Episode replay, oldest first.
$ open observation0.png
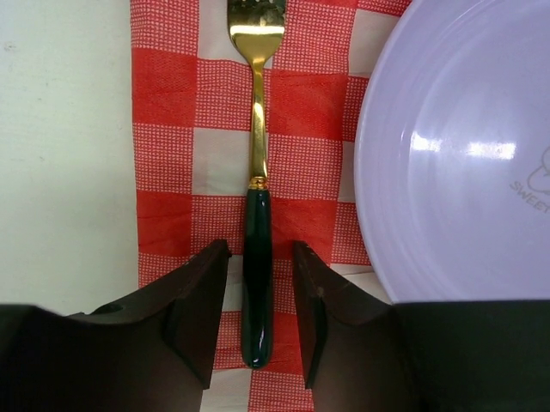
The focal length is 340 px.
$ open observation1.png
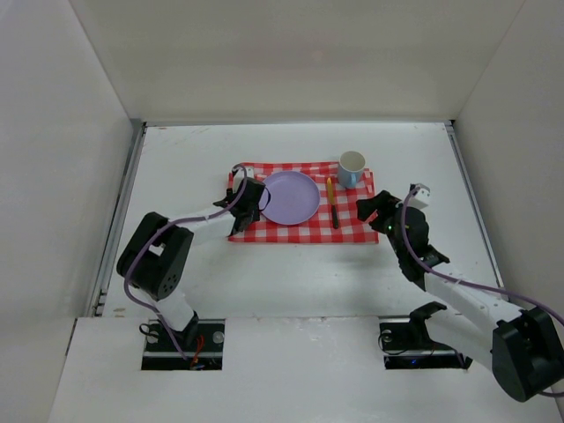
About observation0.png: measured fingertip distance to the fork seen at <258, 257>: 0.4 inches
